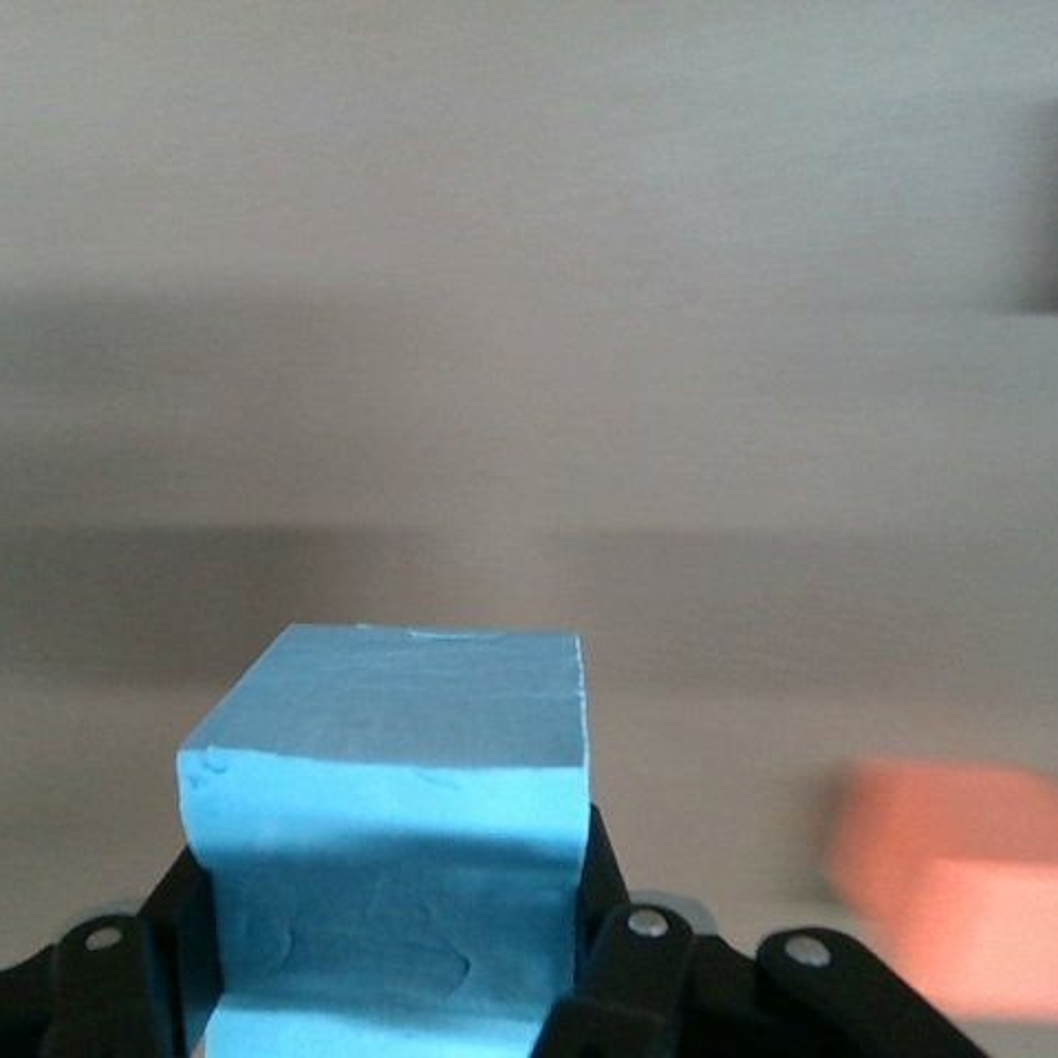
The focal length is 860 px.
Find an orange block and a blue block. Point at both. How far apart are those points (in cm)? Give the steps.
Orange block: at (1010, 904), depth ≈ 28.1 cm
Blue block: at (389, 805), depth ≈ 12.2 cm
Offset in the image plane ≈ 21.1 cm
Depth offset = 28.1 - 12.2 = 15.9 cm
Total distance = √(offset in the image plane² + depth offset²) = √(21.1² + 15.9²) = 26.4 cm
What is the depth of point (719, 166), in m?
0.257
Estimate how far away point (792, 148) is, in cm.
25.5
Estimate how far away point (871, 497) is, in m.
0.293
